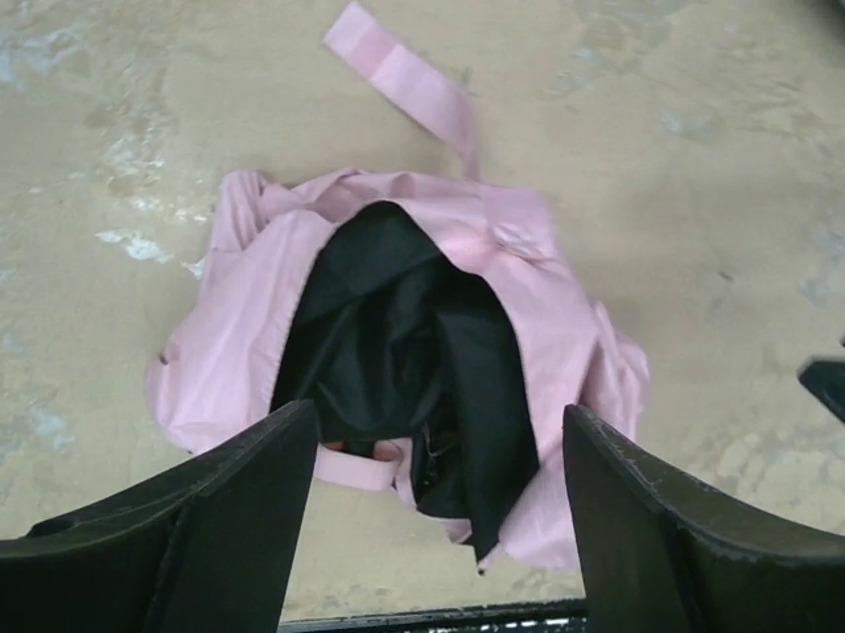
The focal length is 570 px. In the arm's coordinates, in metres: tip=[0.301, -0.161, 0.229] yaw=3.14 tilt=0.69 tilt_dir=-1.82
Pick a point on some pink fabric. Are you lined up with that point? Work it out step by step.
Pink fabric: pixel (213, 375)
Spot straight below the gripper: (399, 328)
Offset right in the image: about -0.089 m
Offset up in the image: about -0.026 m
Image right, in the arm's axes = (cos(yaw), sin(yaw)) = (cos(3.14), sin(3.14)) = (-1.000, 0.002)
Image up, in the arm's axes = (-sin(yaw), cos(yaw)) = (-0.002, -1.000)
Move = offset right * image right + offset up * image up = -0.089 * (-1.000, 0.002) + (-0.026) * (-0.002, -1.000) = (0.089, 0.026) m
Goal = tip + move = (0.301, -0.161) + (0.089, 0.026) = (0.390, -0.135) m
Distance to move = sqrt(0.089^2 + 0.026^2) = 0.093 m
Lined up (within 0.02 m)? 0.093 >= 0.02, so no
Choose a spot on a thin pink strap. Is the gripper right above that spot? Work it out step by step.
Thin pink strap: pixel (407, 79)
Spot straight below the gripper: (399, 328)
Offset right in the image: about 0.016 m
Offset up in the image: about 0.132 m
Image right, in the arm's axes = (cos(yaw), sin(yaw)) = (cos(3.14), sin(3.14)) = (-1.000, 0.002)
Image up, in the arm's axes = (-sin(yaw), cos(yaw)) = (-0.002, -1.000)
Move = offset right * image right + offset up * image up = 0.016 * (-1.000, 0.002) + 0.132 * (-0.002, -1.000) = (-0.016, -0.132) m
Goal = tip + move = (0.301, -0.161) + (-0.016, -0.132) = (0.285, -0.293) m
Distance to move = sqrt((-0.016)^2 + (-0.132)^2) = 0.133 m
Lined up (within 0.02 m)? 0.133 >= 0.02, so no
